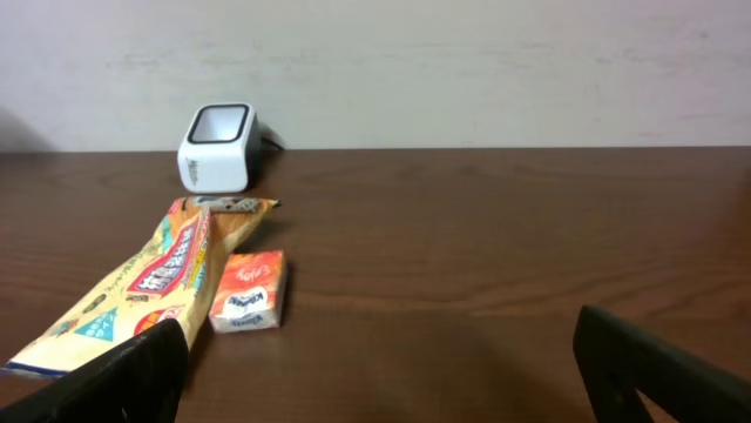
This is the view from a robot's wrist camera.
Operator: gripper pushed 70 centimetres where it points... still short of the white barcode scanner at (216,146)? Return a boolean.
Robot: false
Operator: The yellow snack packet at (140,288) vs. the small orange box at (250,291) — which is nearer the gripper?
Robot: the small orange box
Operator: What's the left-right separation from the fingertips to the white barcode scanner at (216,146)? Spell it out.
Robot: left by twenty centimetres
